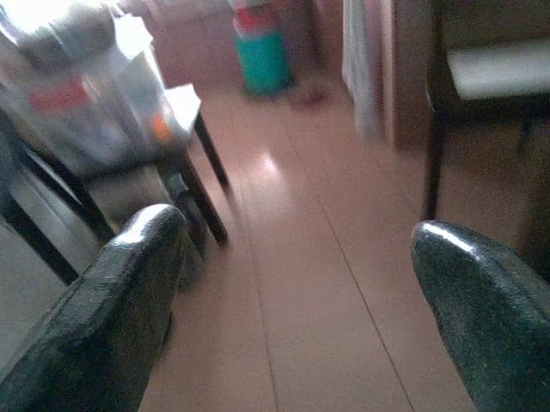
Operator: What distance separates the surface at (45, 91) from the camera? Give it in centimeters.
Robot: Approximately 87.7 centimeters
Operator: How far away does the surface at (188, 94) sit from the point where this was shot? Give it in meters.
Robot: Approximately 1.317 meters
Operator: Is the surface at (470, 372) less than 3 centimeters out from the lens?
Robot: No
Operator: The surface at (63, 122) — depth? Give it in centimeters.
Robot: Approximately 92.8 centimeters
